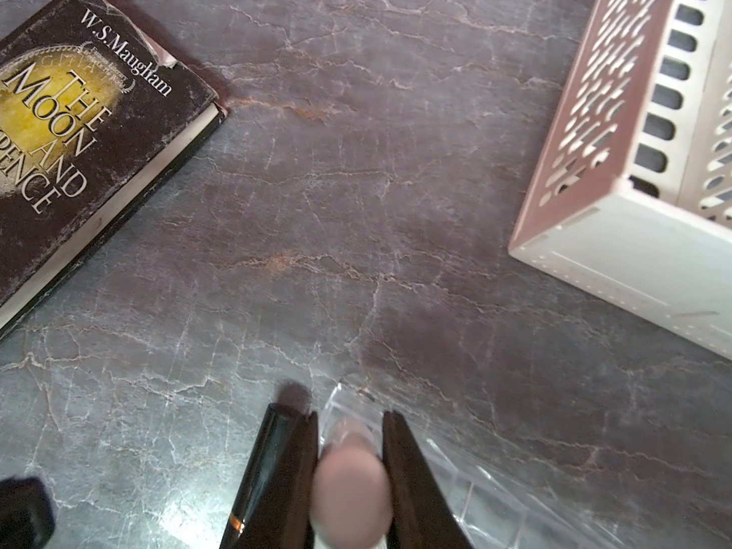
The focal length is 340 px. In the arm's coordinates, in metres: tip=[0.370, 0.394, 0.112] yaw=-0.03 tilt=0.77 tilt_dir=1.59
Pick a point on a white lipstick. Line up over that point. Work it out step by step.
White lipstick: at (352, 489)
Going straight down, the gripper lands at: (347, 434)
Gap right in the image ≈ 0.002 m
Gap up in the image ≈ -0.005 m
Image right, in the arm's axes = (cos(yaw), sin(yaw)) = (cos(-0.03), sin(-0.03)) = (1.000, -0.030)
Image up, in the arm's axes = (-sin(yaw), cos(yaw)) = (0.030, 1.000)
Move = gap right × image right + gap up × image up = 0.002 × (1.000, -0.030) + (-0.005) × (0.030, 1.000) = (0.002, -0.005) m
New position = tip + move = (0.370, 0.394) + (0.002, -0.005) = (0.372, 0.389) m
Distance to move = √(0.002² + (-0.005)²) = 0.005 m
Already lined up (within 0.02 m)? 0.005 < 0.02, so yes
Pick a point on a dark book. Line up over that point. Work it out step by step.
Dark book: at (26, 165)
Going straight down, the gripper lands at: (347, 434)
Gap right in the image ≈ -0.199 m
Gap up in the image ≈ 0.120 m
Image right, in the arm's axes = (cos(yaw), sin(yaw)) = (cos(-0.03), sin(-0.03)) = (1.000, -0.030)
Image up, in the arm's axes = (-sin(yaw), cos(yaw)) = (0.030, 1.000)
Move = gap right × image right + gap up × image up = -0.199 × (1.000, -0.030) + 0.120 × (0.030, 1.000) = (-0.195, 0.126) m
New position = tip + move = (0.370, 0.394) + (-0.195, 0.126) = (0.175, 0.520) m
Distance to move = √((-0.195)² + 0.126²) = 0.232 m
Already lined up (within 0.02 m)? 0.232 ≥ 0.02, so no
